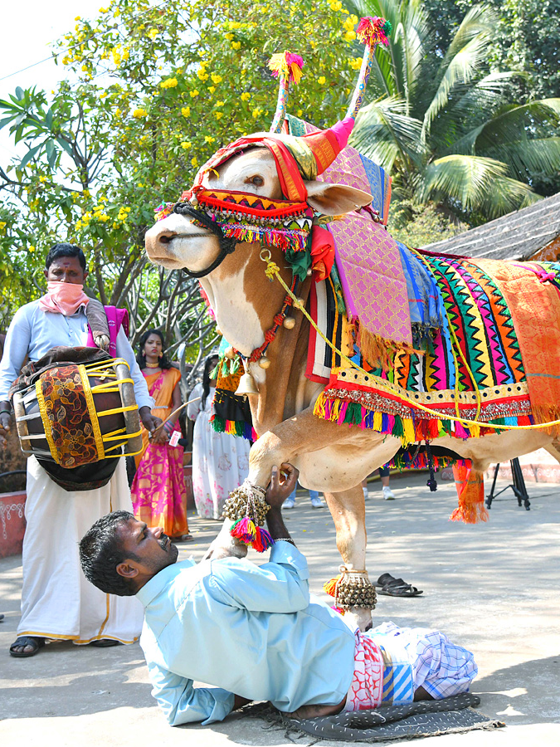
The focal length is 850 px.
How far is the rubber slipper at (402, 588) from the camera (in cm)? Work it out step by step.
Opposite edges: (376, 590), (422, 590)
Real size across the line of sight ≈ 28.1 cm
Apparent size = 422 − 376 = 46 px
Depth = focal length × real size / apparent size = 850 × 28.1 / 46 = 519.2 cm
